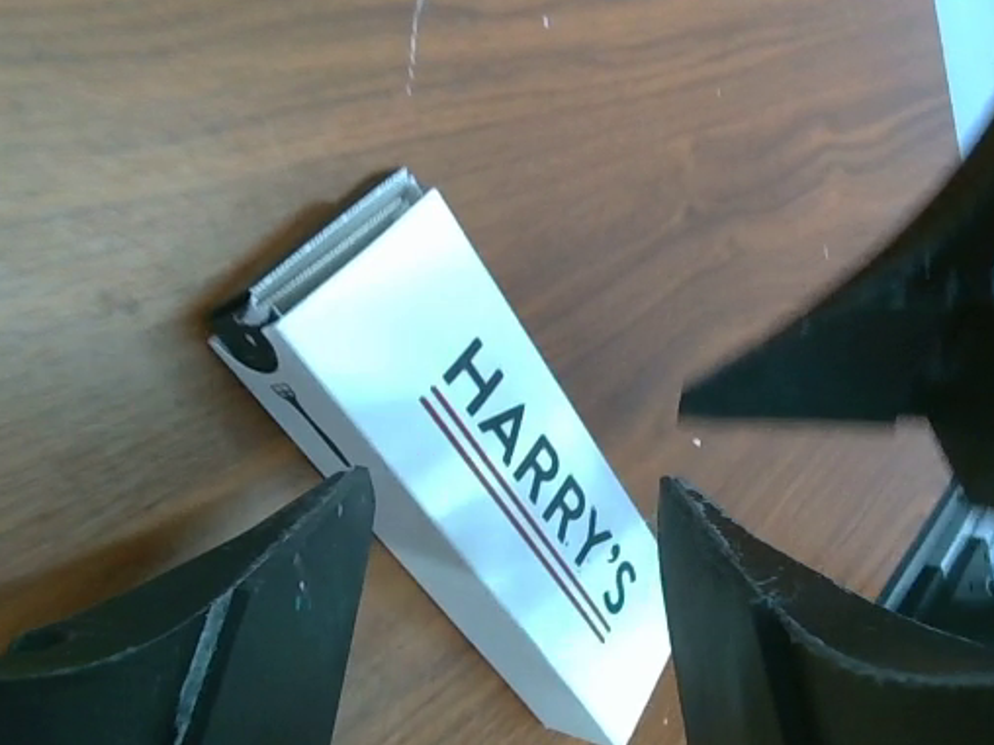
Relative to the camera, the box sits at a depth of 6.8 inches.
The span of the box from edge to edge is 2.5 inches.
